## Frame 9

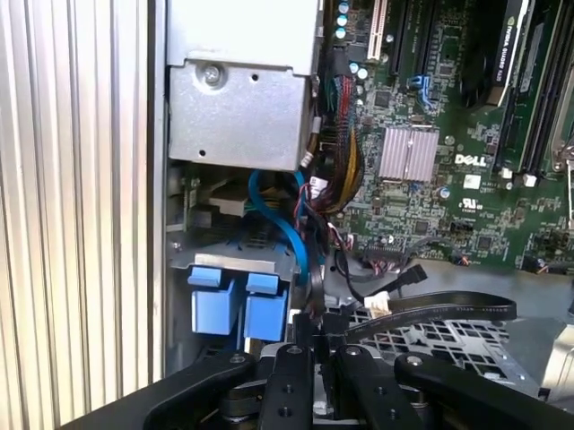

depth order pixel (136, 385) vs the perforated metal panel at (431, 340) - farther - pixel (136, 385)
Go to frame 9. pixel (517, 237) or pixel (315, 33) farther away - pixel (517, 237)
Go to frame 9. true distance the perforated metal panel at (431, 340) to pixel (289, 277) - 18 cm
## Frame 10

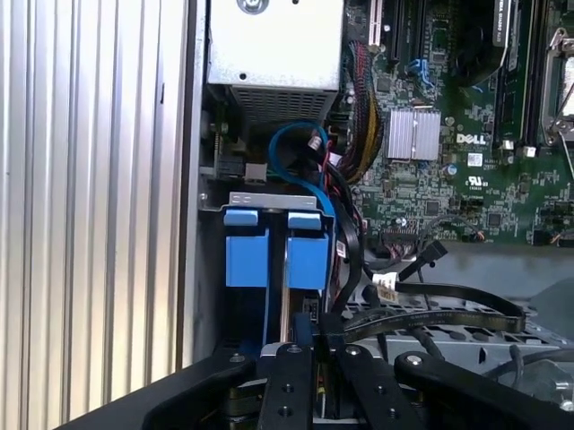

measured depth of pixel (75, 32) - 32 cm
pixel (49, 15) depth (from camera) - 32 cm
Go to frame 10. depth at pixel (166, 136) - 33 cm
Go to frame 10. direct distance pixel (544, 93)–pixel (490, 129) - 6 cm
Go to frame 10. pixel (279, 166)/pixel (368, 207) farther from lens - pixel (368, 207)
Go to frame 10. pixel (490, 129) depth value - 31 cm
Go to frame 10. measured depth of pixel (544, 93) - 31 cm
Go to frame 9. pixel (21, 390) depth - 42 cm
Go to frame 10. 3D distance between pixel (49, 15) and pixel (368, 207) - 34 cm
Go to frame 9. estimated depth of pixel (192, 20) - 15 cm
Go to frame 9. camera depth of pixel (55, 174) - 35 cm
